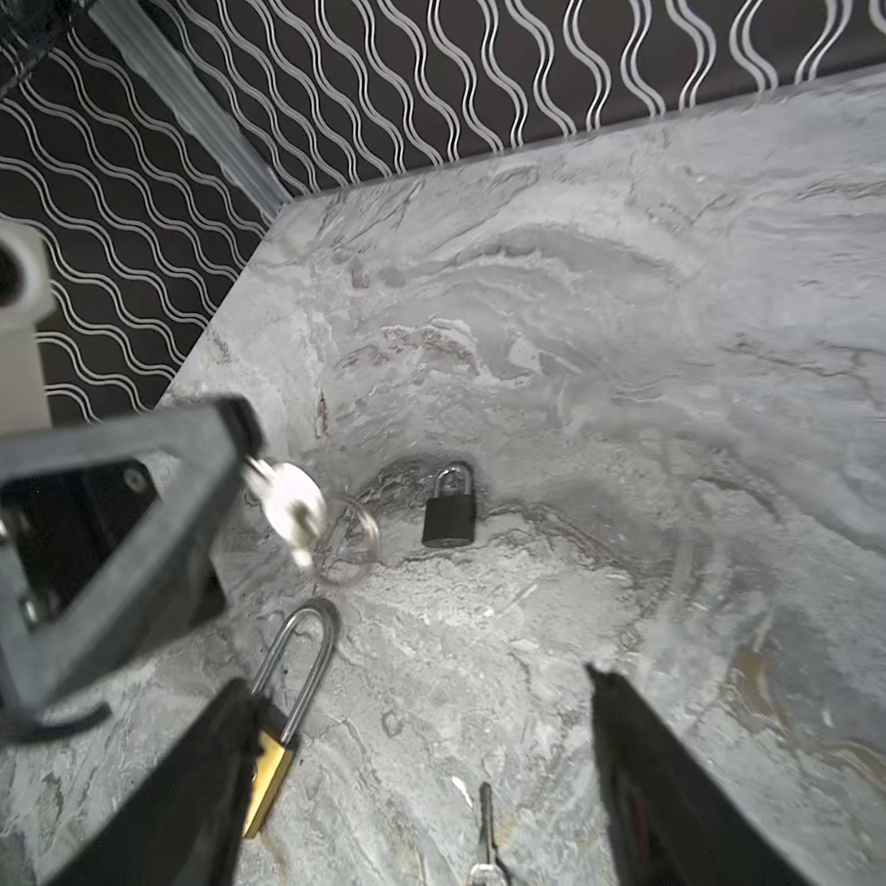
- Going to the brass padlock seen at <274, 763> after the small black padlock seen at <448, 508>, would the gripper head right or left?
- left
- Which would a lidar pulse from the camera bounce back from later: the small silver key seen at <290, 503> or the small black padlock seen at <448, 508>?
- the small black padlock
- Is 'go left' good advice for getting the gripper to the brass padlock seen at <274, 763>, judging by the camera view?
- yes
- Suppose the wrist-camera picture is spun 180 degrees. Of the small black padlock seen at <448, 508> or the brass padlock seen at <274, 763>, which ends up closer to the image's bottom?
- the small black padlock
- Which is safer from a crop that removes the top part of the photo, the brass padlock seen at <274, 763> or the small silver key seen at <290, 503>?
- the brass padlock
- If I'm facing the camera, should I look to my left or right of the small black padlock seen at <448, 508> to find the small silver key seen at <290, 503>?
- right
